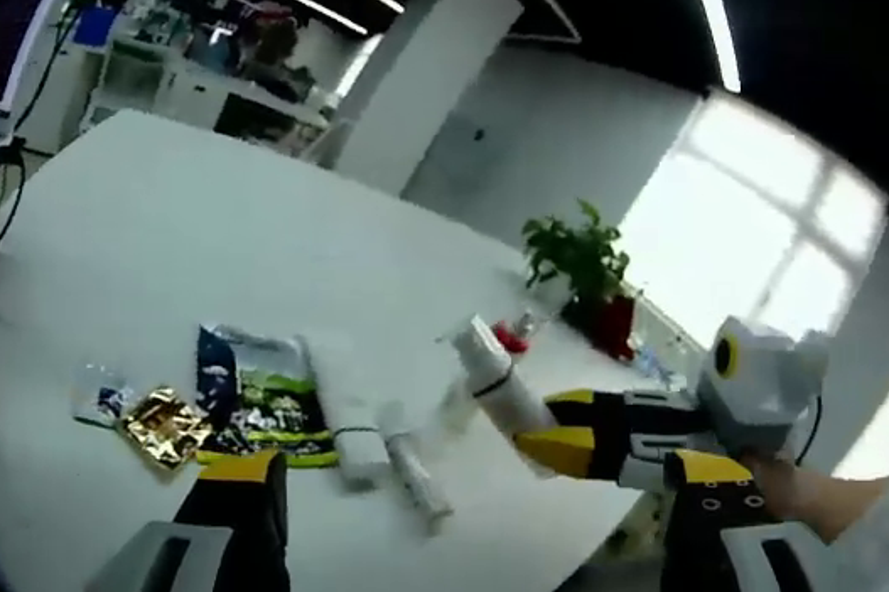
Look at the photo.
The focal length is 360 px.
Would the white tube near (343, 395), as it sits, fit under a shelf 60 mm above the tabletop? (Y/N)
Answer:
Y
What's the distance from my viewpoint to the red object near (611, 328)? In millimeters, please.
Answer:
1105 mm
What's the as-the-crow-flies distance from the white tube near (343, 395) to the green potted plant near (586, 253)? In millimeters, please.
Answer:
891 mm
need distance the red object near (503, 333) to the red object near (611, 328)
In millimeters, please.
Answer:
852 mm
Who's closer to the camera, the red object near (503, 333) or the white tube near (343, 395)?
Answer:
the white tube
